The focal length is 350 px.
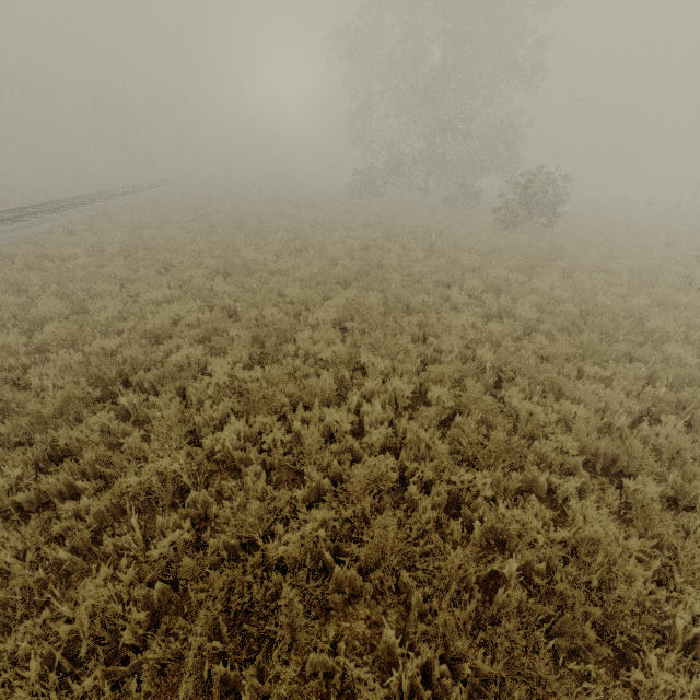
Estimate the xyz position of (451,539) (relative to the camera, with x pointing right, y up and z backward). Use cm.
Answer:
(108, -202, -373)

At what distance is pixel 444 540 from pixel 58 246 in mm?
15998

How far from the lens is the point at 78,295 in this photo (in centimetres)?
905

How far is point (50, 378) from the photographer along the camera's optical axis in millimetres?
5527

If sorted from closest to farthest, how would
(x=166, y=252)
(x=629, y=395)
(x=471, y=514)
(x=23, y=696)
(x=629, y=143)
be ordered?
1. (x=23, y=696)
2. (x=471, y=514)
3. (x=629, y=395)
4. (x=166, y=252)
5. (x=629, y=143)

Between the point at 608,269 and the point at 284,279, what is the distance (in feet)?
35.2

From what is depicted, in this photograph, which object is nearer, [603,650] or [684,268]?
[603,650]

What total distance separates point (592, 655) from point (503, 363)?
421cm

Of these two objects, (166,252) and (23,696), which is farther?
(166,252)

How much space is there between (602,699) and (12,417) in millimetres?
7146

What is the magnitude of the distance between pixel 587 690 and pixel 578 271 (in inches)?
447

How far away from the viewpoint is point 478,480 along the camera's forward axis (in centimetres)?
388

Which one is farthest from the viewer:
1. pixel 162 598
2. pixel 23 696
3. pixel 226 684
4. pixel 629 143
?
pixel 629 143

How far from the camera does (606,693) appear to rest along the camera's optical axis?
2682 millimetres

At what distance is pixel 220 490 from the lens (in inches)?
166

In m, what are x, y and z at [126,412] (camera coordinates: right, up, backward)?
(-3.47, -0.98, -5.44)

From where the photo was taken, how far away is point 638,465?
4.41 m

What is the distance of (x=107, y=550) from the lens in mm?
3338

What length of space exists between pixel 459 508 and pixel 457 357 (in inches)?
134

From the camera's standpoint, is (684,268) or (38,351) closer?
(38,351)

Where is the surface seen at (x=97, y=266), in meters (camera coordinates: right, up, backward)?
(-7.85, 2.61, -10.90)
